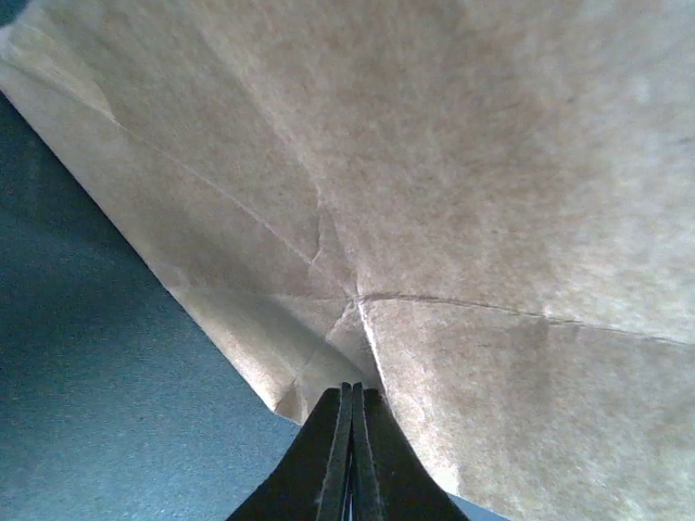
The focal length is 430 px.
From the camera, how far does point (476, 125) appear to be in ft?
0.311

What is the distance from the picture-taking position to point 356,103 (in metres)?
0.097

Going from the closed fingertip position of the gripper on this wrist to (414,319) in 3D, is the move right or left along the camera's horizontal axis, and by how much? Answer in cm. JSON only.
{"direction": "right", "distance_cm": 1.8}

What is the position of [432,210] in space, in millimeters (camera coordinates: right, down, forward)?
(21, -14, 107)

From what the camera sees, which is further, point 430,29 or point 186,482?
point 186,482

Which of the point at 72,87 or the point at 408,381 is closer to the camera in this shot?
the point at 72,87

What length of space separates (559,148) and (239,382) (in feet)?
0.352

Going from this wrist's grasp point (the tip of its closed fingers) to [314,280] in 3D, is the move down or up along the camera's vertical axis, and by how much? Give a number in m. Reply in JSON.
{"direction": "up", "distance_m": 0.029}

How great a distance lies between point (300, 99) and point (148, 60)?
33 mm

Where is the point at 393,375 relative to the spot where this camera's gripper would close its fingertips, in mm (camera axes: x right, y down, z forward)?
(13, 0, 29)

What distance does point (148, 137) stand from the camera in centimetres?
9.6

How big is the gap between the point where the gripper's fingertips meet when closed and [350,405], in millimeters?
15

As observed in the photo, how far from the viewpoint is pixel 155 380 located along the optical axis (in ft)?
0.358

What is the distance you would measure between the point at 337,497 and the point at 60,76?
0.095 metres

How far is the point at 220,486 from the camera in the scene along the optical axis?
12.7cm

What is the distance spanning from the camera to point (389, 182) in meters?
0.106

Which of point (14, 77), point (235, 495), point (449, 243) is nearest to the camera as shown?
point (14, 77)

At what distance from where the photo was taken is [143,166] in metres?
0.098

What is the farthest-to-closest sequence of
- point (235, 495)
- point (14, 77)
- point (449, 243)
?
point (235, 495) > point (449, 243) > point (14, 77)

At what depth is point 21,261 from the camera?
0.281 feet

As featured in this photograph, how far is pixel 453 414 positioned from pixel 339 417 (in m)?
0.064

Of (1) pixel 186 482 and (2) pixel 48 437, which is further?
(1) pixel 186 482

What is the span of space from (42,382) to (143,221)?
0.133 ft

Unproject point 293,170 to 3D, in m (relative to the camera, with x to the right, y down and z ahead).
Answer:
(-0.014, -0.023, 0.107)

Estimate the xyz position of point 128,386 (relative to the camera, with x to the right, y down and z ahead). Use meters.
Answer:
(-0.054, 0.030, 0.104)

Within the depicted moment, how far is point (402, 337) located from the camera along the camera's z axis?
0.121m
